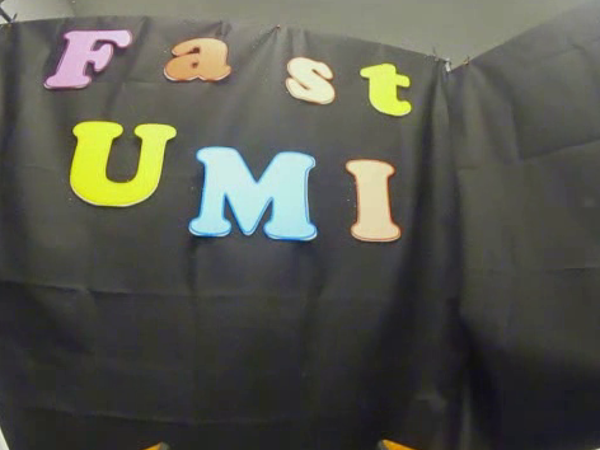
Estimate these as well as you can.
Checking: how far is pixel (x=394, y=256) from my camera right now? 1.31 m
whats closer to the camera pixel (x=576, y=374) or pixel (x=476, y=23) pixel (x=576, y=374)
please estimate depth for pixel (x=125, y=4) 1.91 m
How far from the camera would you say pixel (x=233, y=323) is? 1.11 m
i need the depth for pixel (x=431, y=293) 1.27 m
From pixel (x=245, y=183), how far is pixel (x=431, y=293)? 0.70 m
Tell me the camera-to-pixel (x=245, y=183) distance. 1.23 m
